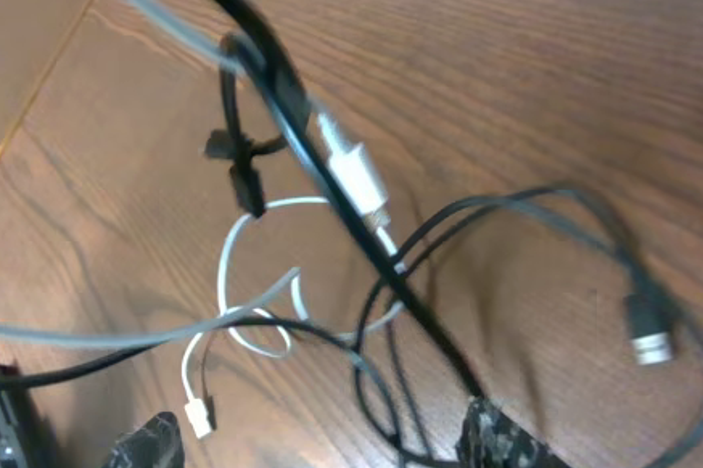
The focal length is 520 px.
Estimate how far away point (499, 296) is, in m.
0.290
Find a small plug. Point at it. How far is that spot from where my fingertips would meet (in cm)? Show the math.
Where the fingertips would meet: pixel (307, 462), depth ≈ 9.5 cm
Small plug: pixel (644, 312), depth ≈ 24.7 cm
Ahead = object depth - fingertip depth = 24.7 - 9.5 = 15.2 cm
Right of the fingertips ≈ 16.0 cm
Down from the fingertips ≈ -1.5 cm
Straight-line distance = √(ahead² + right² + down²) = √(15.2² + 16.0² + (-1.5)²) = 22.1 cm
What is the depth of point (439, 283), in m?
0.313
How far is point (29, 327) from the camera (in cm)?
58.6
